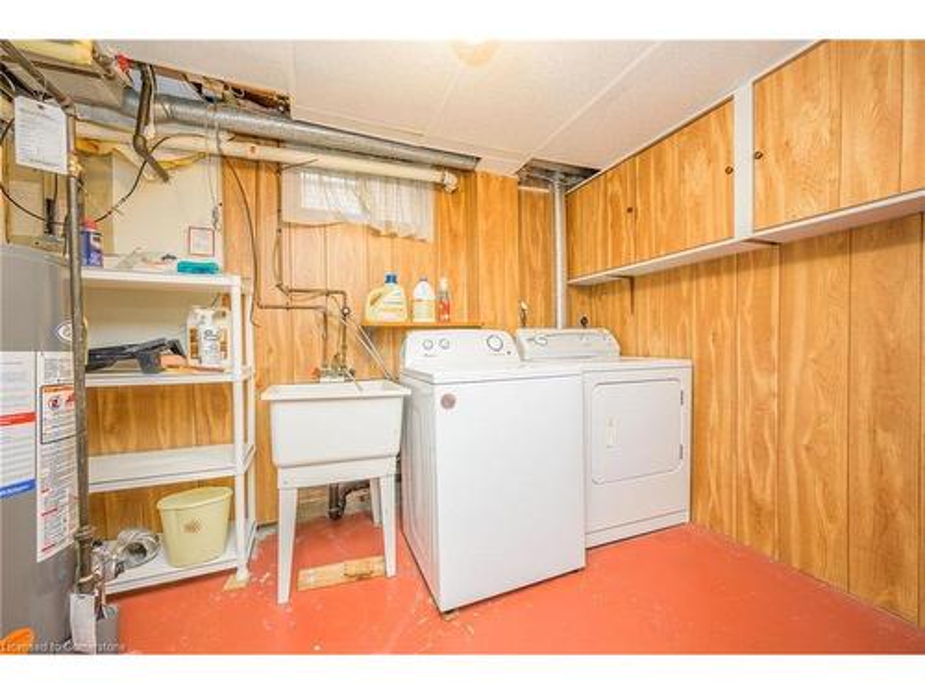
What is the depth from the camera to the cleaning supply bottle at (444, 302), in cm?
217.4
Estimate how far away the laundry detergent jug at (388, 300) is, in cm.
200.6
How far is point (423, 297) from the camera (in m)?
2.094
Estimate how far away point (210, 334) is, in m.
1.614
